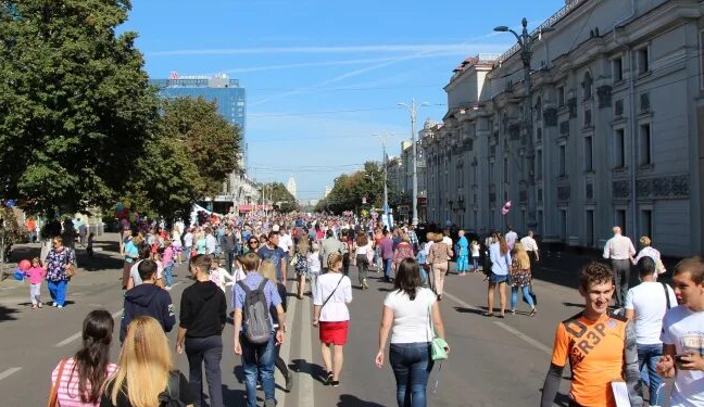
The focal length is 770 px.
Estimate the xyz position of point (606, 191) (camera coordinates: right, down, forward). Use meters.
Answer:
(11.45, -0.53, 35.00)

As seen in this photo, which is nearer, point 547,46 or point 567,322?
point 567,322

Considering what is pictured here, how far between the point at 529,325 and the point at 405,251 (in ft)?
14.5

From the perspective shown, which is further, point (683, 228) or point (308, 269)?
point (683, 228)

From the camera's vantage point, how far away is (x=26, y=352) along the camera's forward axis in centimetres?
1179

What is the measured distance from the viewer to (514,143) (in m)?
49.9

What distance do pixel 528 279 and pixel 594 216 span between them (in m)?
21.9

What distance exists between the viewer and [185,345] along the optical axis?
23.5 feet

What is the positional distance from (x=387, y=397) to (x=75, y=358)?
16.1 ft

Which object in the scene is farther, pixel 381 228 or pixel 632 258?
pixel 381 228

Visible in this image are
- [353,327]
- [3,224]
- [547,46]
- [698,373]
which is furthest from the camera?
[547,46]

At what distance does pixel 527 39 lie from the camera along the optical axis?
3200cm

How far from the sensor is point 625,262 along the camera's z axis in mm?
15467

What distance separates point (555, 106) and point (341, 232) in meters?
14.5

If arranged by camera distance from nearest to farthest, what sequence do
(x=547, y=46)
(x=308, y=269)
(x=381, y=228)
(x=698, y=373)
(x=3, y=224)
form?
1. (x=698, y=373)
2. (x=308, y=269)
3. (x=3, y=224)
4. (x=381, y=228)
5. (x=547, y=46)

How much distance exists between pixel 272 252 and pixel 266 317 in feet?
27.9

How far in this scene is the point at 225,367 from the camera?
1028cm

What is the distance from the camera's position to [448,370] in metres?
9.89

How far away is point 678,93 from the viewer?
28.3 metres

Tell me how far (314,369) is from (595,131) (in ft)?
93.8

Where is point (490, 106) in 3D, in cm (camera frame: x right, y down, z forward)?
(980, -684, 5504)

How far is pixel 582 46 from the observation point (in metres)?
35.9

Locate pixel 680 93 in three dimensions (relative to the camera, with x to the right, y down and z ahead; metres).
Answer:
(11.84, -3.95, 28.13)
